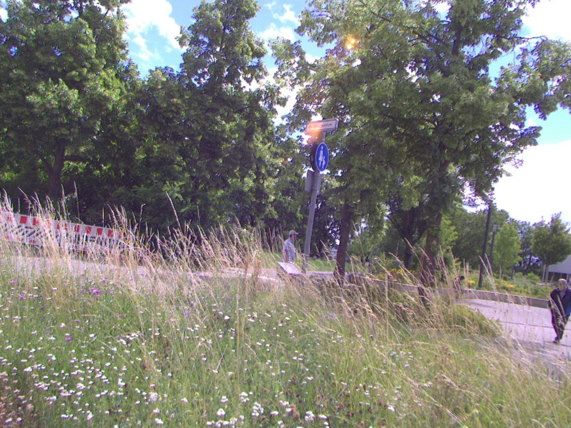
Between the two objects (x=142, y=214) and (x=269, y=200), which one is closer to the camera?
(x=142, y=214)

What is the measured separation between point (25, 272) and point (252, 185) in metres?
15.9

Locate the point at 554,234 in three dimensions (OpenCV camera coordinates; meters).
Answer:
(18.70, 1.44, 32.71)

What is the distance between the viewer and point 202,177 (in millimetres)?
17558

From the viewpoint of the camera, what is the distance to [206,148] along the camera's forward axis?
60.5 ft

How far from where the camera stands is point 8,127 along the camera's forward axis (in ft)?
51.5

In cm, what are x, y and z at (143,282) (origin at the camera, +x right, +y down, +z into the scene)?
(-167, 77, 506)

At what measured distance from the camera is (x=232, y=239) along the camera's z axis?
70.0 ft

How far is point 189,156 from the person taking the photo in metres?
19.4

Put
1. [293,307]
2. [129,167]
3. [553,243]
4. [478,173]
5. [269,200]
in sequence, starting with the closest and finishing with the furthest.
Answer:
[293,307], [478,173], [129,167], [269,200], [553,243]

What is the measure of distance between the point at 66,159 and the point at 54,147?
1.20 meters

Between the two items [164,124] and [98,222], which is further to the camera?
[164,124]

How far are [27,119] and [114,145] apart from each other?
3.07 metres

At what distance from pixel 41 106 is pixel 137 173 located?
4.18m

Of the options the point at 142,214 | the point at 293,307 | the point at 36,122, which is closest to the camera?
the point at 293,307

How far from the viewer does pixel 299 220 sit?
41.9 meters

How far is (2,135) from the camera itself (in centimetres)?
1850

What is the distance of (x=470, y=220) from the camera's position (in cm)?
7760

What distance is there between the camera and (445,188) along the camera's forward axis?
39.6 ft

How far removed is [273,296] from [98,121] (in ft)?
44.1

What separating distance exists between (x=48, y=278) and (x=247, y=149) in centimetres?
1405

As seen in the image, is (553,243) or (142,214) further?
(553,243)

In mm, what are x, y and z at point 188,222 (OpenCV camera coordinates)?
(-3674, 299, 16467)
